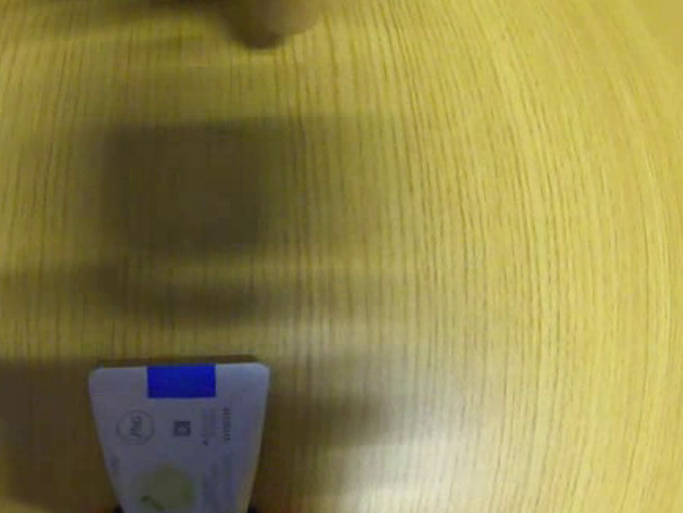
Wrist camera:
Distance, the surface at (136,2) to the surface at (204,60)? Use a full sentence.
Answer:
Taking depth into account, the surface at (136,2) and the surface at (204,60) are 0.041 meters apart.
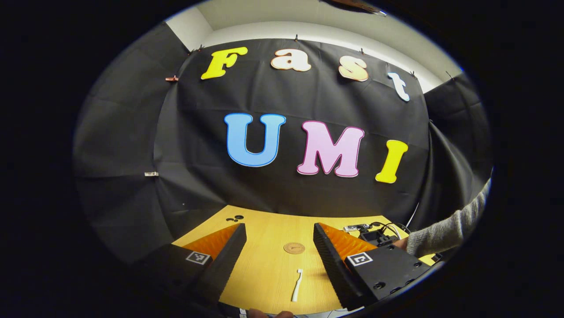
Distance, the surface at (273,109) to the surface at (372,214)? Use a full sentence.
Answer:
Taking depth into account, the surface at (273,109) and the surface at (372,214) are 1.033 meters apart.
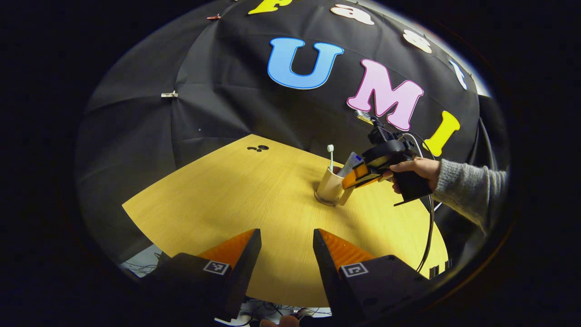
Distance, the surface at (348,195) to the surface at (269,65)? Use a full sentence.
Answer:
Taking depth into account, the surface at (348,195) and the surface at (269,65) are 0.670 meters apart.
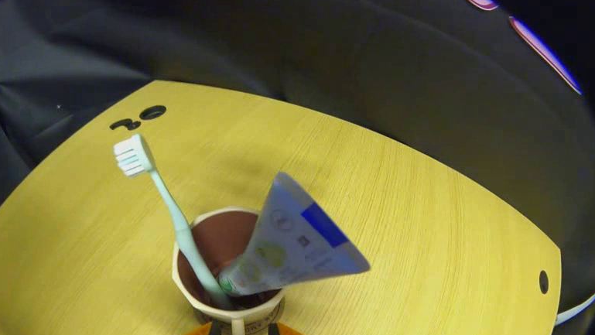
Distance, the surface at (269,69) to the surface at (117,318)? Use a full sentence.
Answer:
Taking depth into account, the surface at (269,69) and the surface at (117,318) are 0.481 meters apart.
